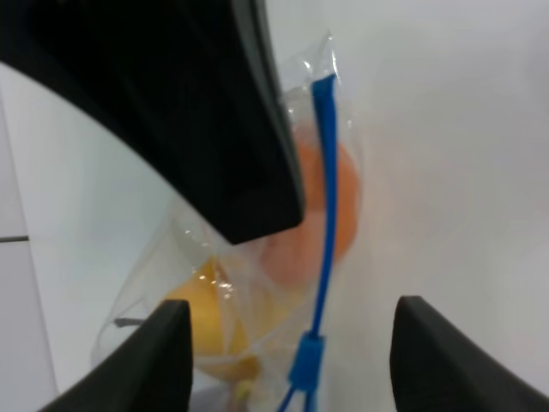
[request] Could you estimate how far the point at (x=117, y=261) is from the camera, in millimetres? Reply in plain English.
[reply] From the lens, the point at (x=117, y=261) is about 407 mm away.
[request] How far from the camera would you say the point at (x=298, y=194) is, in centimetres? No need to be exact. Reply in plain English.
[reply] The estimated depth of the point at (x=298, y=194) from the camera is 14 cm.
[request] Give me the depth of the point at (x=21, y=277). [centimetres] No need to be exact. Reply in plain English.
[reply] The point at (x=21, y=277) appears at a camera distance of 46 cm.
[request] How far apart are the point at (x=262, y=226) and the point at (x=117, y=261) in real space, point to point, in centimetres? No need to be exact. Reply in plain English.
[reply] distance from the point at (x=262, y=226) to the point at (x=117, y=261) is roughly 29 cm
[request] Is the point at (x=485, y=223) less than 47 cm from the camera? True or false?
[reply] true
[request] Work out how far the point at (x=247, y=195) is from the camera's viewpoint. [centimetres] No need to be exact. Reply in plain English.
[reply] The point at (x=247, y=195) sits 13 cm from the camera.
